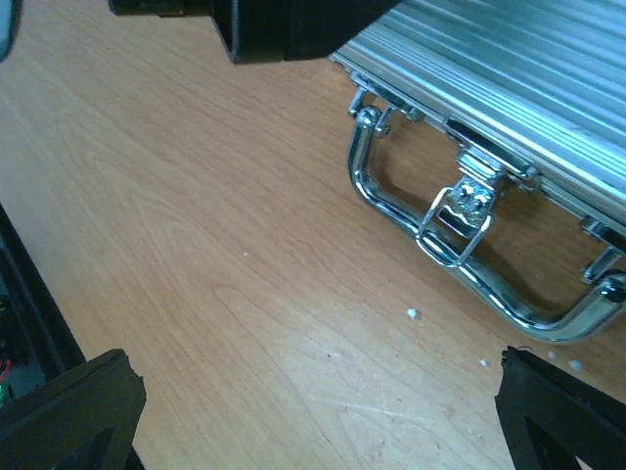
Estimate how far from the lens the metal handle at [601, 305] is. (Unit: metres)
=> 0.109 m
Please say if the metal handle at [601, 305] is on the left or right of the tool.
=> right
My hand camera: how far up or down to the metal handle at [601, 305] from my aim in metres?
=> 0.006 m up
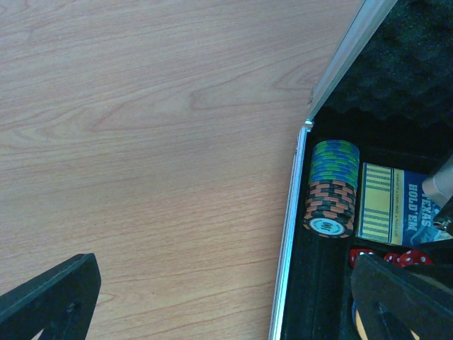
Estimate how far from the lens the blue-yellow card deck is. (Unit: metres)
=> 0.227 m
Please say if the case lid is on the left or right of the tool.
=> right
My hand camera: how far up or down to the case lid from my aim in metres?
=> 0.058 m up
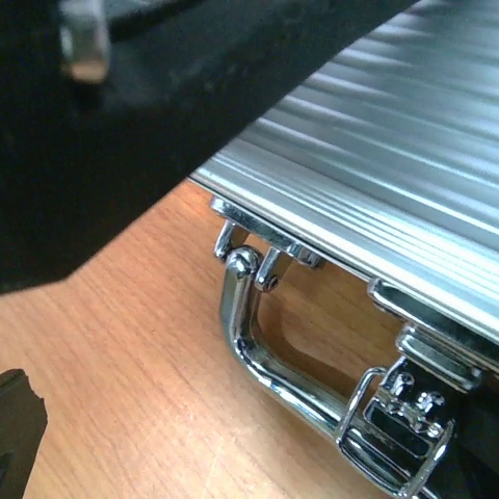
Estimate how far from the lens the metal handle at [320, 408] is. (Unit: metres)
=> 0.106 m
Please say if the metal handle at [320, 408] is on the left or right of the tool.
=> right
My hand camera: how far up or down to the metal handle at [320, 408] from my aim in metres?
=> 0.012 m down
